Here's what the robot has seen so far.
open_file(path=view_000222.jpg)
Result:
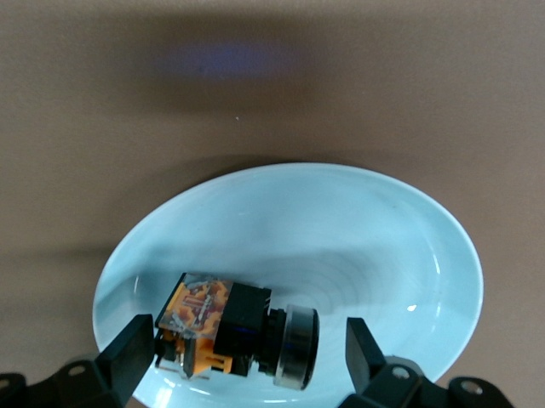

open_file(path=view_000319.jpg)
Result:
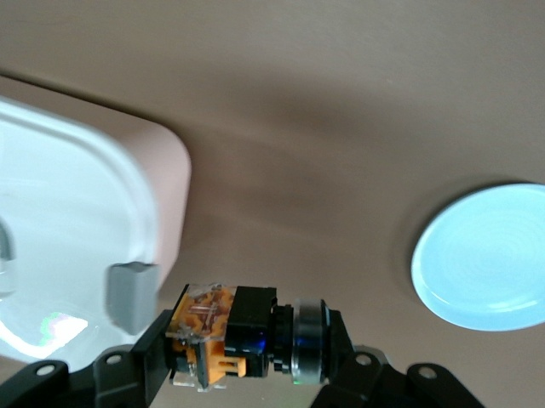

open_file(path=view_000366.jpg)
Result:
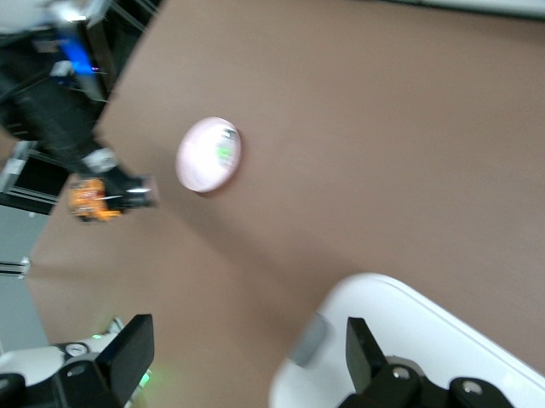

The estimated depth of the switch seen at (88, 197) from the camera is 18 in.
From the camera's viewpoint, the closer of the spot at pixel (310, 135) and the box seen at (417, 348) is the box seen at (417, 348).
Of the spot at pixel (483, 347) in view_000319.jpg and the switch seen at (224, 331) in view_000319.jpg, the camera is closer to the switch seen at (224, 331) in view_000319.jpg.
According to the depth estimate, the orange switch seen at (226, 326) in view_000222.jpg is 5 in from the camera.
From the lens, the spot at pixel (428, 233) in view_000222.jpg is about 6 in away.
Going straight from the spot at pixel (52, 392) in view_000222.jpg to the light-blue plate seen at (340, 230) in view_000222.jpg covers 5 in.
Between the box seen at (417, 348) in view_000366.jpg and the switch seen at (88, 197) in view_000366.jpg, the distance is 18 in.
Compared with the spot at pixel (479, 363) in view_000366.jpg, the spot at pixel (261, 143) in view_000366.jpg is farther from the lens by 17 in.
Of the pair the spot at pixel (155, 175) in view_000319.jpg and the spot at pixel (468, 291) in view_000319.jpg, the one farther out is the spot at pixel (468, 291) in view_000319.jpg.
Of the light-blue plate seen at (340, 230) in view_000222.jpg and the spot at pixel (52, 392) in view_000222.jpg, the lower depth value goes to the spot at pixel (52, 392) in view_000222.jpg.
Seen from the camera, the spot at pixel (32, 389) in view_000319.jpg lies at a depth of 4 in.
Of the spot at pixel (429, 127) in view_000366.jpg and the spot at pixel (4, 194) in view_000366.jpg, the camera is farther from the spot at pixel (4, 194) in view_000366.jpg.
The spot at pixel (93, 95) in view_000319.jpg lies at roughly 14 in from the camera.
